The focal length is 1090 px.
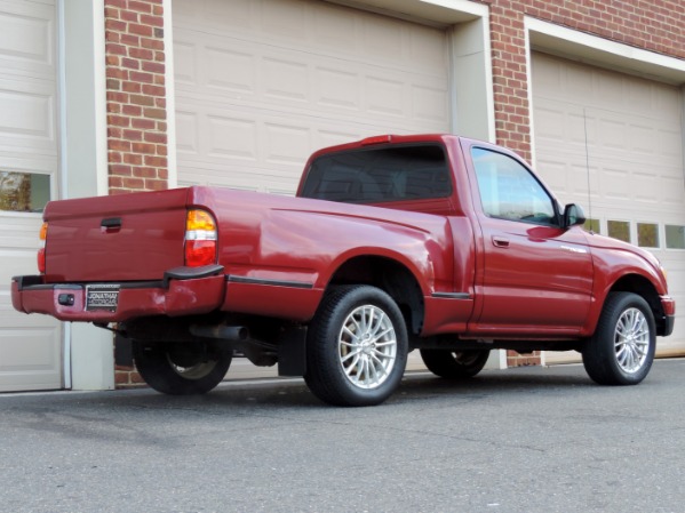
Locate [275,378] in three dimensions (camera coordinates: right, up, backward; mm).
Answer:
(-597, -1082, -9664)

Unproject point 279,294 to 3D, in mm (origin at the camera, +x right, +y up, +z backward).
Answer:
(-351, -211, -6105)

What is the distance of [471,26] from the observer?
39.5 ft

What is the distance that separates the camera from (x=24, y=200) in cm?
854

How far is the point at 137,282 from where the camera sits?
6.12 metres

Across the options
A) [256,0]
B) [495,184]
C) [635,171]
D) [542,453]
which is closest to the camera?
[542,453]

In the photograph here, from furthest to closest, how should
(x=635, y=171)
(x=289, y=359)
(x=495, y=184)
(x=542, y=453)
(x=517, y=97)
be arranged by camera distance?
(x=635, y=171)
(x=517, y=97)
(x=495, y=184)
(x=289, y=359)
(x=542, y=453)

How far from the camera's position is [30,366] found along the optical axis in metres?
8.41

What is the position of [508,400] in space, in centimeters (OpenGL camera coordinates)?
(109, -95, -722)

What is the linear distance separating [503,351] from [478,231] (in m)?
4.28

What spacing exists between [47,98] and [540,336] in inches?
169

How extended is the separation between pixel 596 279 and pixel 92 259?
3896mm

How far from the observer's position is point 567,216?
317 inches

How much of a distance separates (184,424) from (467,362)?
4.31 m

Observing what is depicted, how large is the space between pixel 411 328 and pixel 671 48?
9141mm

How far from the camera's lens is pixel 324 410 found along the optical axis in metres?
6.43

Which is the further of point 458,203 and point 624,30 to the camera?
point 624,30

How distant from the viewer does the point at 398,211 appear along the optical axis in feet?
22.8

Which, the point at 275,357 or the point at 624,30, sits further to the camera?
the point at 624,30

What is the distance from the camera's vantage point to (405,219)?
6.95 meters

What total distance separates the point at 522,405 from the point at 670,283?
8.35 m

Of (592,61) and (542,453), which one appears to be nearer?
(542,453)

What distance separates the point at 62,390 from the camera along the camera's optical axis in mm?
8468
